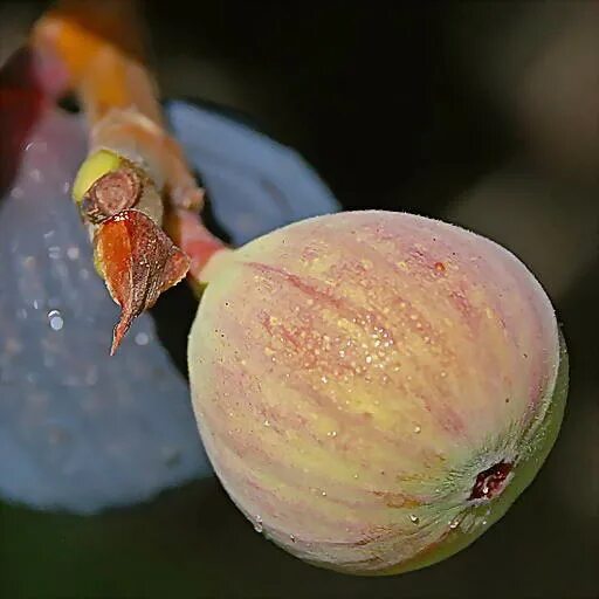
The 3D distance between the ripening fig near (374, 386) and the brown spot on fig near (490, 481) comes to 2 cm.
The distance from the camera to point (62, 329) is 27 cm.
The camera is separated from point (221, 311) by 24 cm.
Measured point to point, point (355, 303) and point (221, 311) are 2 cm apart.
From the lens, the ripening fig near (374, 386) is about 22 cm away.
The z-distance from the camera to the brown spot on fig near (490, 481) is 23 cm.
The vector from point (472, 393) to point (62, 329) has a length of 7 cm.
